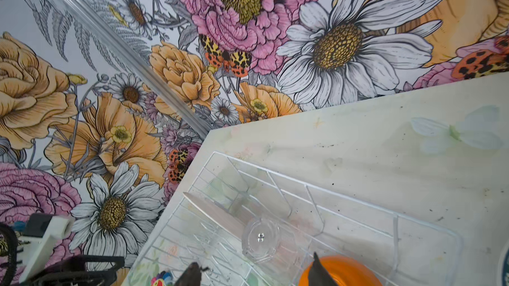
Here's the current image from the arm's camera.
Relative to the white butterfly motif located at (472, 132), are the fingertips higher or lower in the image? The fingertips are lower in the image.
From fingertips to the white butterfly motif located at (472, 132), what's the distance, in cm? I'd put it at 41cm.
